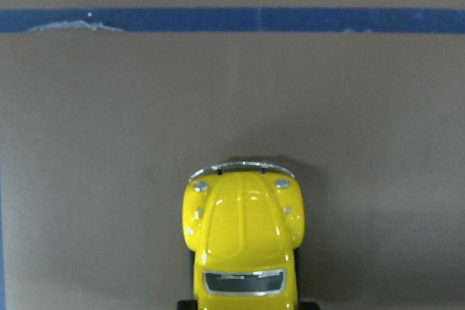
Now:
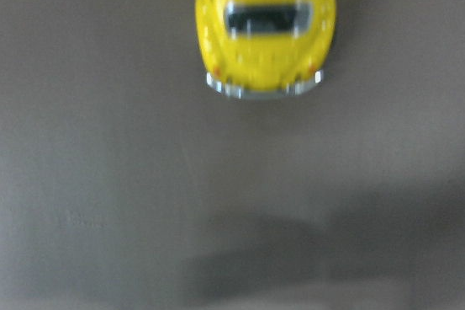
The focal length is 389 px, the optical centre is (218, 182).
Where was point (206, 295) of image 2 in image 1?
out of view
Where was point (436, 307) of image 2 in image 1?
out of view
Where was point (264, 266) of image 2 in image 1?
out of view
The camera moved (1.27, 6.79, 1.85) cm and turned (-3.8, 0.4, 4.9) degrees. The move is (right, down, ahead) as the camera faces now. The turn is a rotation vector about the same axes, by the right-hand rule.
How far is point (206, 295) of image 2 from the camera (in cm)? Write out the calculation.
Same point in image 1: out of view, so can't triangulate
Depth by eye ≈ 17.4 cm
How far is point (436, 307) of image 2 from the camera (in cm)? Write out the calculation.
Same point in image 1: out of view, so can't triangulate
Depth by eye ≈ 17.2 cm
